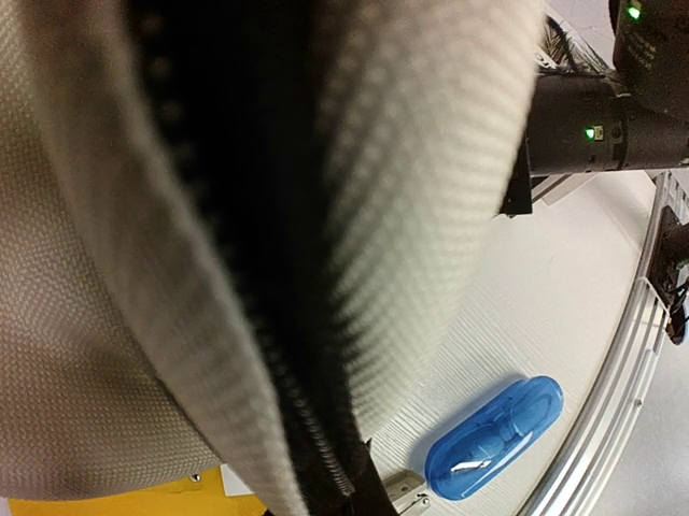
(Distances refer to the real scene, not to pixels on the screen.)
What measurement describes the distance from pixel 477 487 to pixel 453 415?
7.4 cm

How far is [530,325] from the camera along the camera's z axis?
357mm

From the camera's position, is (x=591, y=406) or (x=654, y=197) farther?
(x=654, y=197)

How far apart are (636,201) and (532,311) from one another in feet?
1.168

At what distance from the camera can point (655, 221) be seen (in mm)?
469

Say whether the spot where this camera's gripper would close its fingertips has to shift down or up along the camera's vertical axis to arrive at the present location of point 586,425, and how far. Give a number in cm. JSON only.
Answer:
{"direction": "down", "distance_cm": 15.0}

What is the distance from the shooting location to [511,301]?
0.362 meters

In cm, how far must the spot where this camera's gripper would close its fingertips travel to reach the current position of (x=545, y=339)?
35.5

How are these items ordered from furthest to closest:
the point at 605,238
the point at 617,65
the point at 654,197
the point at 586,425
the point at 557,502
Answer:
1. the point at 654,197
2. the point at 605,238
3. the point at 586,425
4. the point at 557,502
5. the point at 617,65

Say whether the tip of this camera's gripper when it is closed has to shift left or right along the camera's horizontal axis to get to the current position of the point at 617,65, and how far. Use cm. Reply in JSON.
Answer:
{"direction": "right", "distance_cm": 13.3}

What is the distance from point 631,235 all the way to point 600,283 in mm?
140

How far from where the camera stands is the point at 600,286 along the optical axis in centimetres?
40.0

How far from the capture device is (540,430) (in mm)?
284

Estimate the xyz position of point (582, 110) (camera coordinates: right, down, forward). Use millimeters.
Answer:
(121, -69, 142)

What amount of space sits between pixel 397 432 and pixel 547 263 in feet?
0.864

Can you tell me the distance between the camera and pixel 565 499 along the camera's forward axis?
0.288 meters

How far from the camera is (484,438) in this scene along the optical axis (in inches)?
10.88

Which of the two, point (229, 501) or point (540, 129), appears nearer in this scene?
point (540, 129)

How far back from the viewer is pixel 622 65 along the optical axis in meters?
0.118

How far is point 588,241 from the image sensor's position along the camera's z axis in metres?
0.419

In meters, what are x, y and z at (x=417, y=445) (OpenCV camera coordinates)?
(0.074, 0.176, 0.295)

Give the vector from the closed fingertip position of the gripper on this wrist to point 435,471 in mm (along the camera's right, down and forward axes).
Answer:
(85, 136, 172)

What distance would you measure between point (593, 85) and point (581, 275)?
0.339 meters

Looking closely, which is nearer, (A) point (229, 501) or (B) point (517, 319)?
(A) point (229, 501)

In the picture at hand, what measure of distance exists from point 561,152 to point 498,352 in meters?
0.246

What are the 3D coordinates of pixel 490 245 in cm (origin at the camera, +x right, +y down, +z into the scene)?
(17.0, -0.6, 37.8)

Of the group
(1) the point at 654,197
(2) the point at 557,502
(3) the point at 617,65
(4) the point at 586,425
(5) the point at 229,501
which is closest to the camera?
(3) the point at 617,65
